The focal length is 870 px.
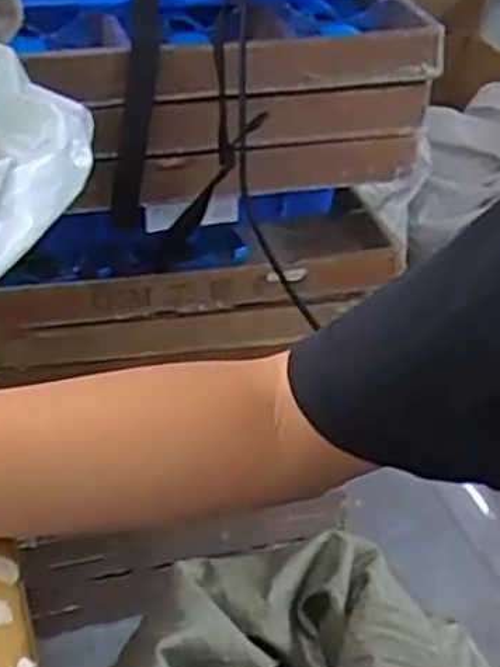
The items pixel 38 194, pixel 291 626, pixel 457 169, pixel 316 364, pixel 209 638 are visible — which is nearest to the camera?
pixel 316 364

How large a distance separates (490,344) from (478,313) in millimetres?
11

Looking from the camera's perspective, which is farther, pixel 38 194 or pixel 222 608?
pixel 222 608

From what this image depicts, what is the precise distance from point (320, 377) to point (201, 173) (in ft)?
1.692

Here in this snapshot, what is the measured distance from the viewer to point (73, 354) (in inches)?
34.98

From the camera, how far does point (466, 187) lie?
174.2 cm

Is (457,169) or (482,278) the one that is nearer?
(482,278)

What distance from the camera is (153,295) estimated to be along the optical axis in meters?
0.864

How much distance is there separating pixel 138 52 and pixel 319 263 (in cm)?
29.6

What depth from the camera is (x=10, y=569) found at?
1.004ft

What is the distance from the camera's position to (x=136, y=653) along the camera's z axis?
76.6 cm

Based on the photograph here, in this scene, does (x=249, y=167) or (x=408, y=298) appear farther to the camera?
(x=249, y=167)

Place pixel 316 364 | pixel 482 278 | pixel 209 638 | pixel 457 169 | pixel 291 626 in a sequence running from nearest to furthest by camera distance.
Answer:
1. pixel 482 278
2. pixel 316 364
3. pixel 209 638
4. pixel 291 626
5. pixel 457 169

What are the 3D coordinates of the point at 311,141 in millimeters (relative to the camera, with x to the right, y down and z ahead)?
(57, -181, 833)

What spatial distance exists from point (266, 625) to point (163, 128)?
47.9 centimetres

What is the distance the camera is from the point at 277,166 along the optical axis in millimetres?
822

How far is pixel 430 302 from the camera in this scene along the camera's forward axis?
299 millimetres

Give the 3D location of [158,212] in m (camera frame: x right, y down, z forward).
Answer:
(-0.092, -0.120, 0.868)

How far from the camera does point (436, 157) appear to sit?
1739 millimetres

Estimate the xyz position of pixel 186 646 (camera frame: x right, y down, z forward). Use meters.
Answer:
(-0.056, 0.273, 0.750)

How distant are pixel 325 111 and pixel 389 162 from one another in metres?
0.102

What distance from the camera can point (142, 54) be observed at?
0.739m

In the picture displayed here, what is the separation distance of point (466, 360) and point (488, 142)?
5.264 feet
